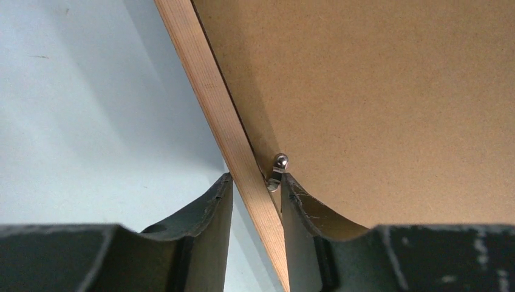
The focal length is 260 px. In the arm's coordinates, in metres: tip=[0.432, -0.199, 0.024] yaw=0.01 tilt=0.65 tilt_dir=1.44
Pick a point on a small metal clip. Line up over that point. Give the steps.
Small metal clip: pixel (278, 167)
Going straight down, the gripper lands at: (256, 179)
Gap right in the image ≈ 0.013 m
Gap up in the image ≈ 0.006 m
Image right, in the arm's axes = (cos(yaw), sin(yaw)) = (cos(0.01), sin(0.01)) = (1.000, 0.010)
Image up, in the arm's axes = (-sin(yaw), cos(yaw)) = (-0.010, 1.000)
Move = gap right × image right + gap up × image up = 0.013 × (1.000, 0.010) + 0.006 × (-0.010, 1.000) = (0.013, 0.006) m
Goal = tip + move = (0.432, -0.199) + (0.013, 0.006) = (0.445, -0.193) m
Length of the move = √(0.013² + 0.006²) = 0.014 m
Already lined up (within 0.02 m)? 0.014 < 0.02, so yes
